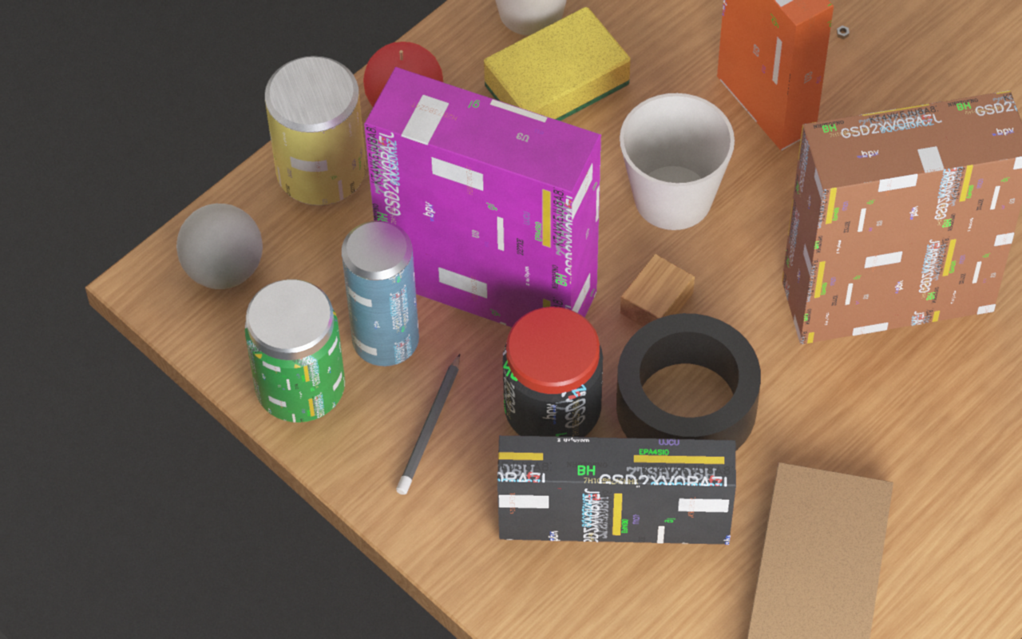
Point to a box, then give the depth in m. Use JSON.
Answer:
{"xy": [615, 490], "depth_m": 1.989}

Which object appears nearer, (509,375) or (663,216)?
(509,375)

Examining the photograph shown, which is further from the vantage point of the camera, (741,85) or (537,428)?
(741,85)

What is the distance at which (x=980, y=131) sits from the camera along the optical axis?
1994mm

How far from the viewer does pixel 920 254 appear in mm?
2068

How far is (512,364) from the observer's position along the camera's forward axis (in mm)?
2035

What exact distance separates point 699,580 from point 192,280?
47.9 centimetres

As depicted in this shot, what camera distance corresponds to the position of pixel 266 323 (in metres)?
2.039

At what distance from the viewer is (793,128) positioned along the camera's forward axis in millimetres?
2230

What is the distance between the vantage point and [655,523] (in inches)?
79.97

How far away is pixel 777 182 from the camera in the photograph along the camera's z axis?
223.2 cm

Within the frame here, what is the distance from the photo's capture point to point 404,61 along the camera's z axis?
2.226m

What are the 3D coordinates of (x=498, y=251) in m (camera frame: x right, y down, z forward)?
(-0.009, -0.052, 2.074)

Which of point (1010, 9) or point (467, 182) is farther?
point (1010, 9)

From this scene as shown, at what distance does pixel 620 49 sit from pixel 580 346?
330 millimetres

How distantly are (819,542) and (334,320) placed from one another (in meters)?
0.400

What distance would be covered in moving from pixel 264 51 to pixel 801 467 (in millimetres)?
1361

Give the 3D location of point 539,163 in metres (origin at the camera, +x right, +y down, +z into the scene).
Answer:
(0.021, -0.113, 1.981)
